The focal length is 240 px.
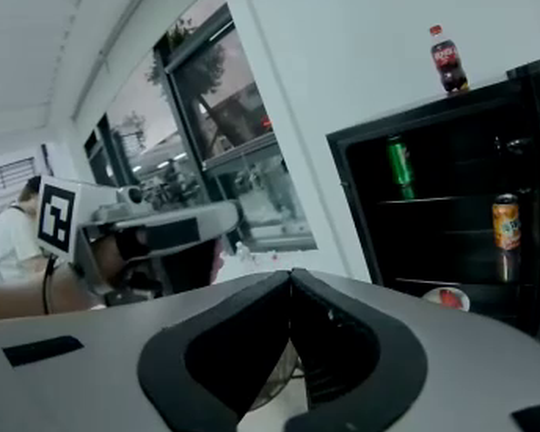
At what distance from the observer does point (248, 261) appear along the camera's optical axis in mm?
1489

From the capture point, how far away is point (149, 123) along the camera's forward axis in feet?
5.770

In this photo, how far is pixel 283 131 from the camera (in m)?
0.858

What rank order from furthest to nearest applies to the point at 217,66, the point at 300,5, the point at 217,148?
1. the point at 217,148
2. the point at 217,66
3. the point at 300,5

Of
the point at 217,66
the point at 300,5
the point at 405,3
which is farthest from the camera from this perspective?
the point at 217,66

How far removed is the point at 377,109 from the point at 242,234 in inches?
53.25

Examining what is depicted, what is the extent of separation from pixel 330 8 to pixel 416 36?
0.299 meters

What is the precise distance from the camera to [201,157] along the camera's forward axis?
160.2cm

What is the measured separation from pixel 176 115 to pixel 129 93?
2.448ft

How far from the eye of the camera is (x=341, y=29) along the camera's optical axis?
582 mm

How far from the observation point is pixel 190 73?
134.9cm

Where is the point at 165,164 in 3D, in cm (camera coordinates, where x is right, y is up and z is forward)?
(-87.7, 40.3, 188.0)

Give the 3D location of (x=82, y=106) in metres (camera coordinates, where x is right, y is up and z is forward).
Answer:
(-2.358, 1.210, 2.329)

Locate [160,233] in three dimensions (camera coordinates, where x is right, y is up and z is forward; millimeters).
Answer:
(-83, -15, 178)

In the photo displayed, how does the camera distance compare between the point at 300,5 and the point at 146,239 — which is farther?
the point at 300,5

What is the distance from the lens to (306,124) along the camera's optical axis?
2.662 ft

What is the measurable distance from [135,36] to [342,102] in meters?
1.768

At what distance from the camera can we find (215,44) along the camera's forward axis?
3.812 ft

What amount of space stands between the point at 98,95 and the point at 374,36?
2.696 metres

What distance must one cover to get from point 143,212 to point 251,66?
0.817m

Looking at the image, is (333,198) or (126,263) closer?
(126,263)

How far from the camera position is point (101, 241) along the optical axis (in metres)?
0.183

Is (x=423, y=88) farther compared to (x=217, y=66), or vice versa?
(x=217, y=66)
